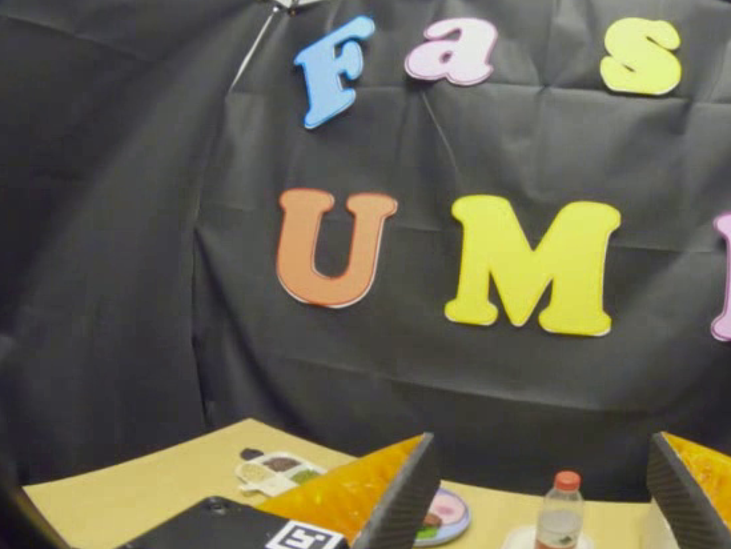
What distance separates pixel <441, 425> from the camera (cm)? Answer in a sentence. It's roughly 87.9 cm from the lens.
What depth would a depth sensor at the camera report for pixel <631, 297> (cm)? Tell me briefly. About 71.5 cm from the camera.
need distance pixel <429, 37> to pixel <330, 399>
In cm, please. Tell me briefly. Somewhere around 106.4 cm.
